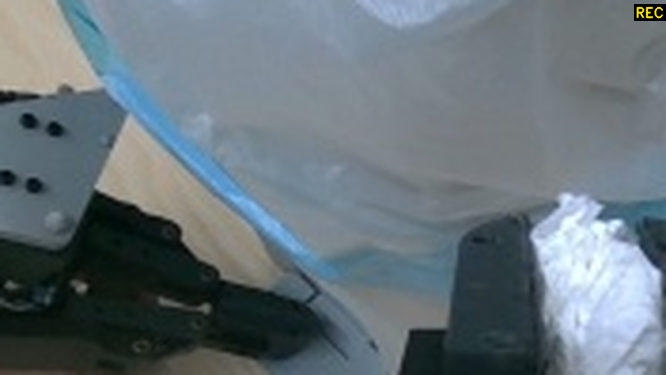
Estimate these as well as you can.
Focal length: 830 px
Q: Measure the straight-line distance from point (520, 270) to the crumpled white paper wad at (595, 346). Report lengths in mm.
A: 12
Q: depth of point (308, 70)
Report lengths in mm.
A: 158
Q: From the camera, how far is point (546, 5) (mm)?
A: 145
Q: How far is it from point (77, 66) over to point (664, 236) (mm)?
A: 445
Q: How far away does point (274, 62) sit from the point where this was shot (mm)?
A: 159
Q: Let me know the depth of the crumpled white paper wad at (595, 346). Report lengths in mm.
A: 84
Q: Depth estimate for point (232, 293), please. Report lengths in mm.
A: 331
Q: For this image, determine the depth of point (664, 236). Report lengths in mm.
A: 100
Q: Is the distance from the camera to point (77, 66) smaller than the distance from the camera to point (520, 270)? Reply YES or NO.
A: NO
